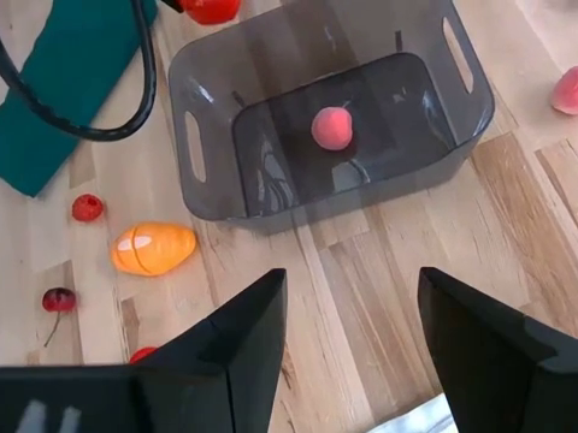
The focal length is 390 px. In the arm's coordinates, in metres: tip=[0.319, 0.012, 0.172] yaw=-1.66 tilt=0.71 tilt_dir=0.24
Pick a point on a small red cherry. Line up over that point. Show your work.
Small red cherry: at (87, 205)
Spot straight below the gripper: (403, 318)
Offset right in the picture ≈ -0.269 m
Offset up in the picture ≈ 0.097 m
Picture right, in the arm's axes = (cos(yaw), sin(yaw)) = (cos(-1.66), sin(-1.66)) = (-0.089, -0.996)
Picture up, in the arm's axes = (-sin(yaw), cos(yaw)) = (0.996, -0.089)
Move = offset right * picture right + offset up * picture up = -0.269 * (-0.089, -0.996) + 0.097 * (0.996, -0.089) = (0.121, 0.259) m
Goal = tip + move = (0.319, 0.012) + (0.121, 0.259) = (0.440, 0.271) m
Length of the move = sqrt(0.121^2 + 0.259^2) = 0.286 m
Lined up already (within 0.02 m)? 0.286 >= 0.02, so no
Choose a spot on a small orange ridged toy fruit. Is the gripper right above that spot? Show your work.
Small orange ridged toy fruit: at (153, 247)
Spot straight below the gripper: (403, 318)
Offset right in the picture ≈ -0.187 m
Offset up in the picture ≈ 0.054 m
Picture right, in the arm's axes = (cos(yaw), sin(yaw)) = (cos(-1.66), sin(-1.66)) = (-0.089, -0.996)
Picture up, in the arm's axes = (-sin(yaw), cos(yaw)) = (0.996, -0.089)
Move = offset right * picture right + offset up * picture up = -0.187 * (-0.089, -0.996) + 0.054 * (0.996, -0.089) = (0.070, 0.181) m
Goal = tip + move = (0.319, 0.012) + (0.070, 0.181) = (0.389, 0.193) m
Length of the move = sqrt(0.070^2 + 0.181^2) = 0.194 m
Lined up (within 0.02 m)? 0.194 >= 0.02, so no
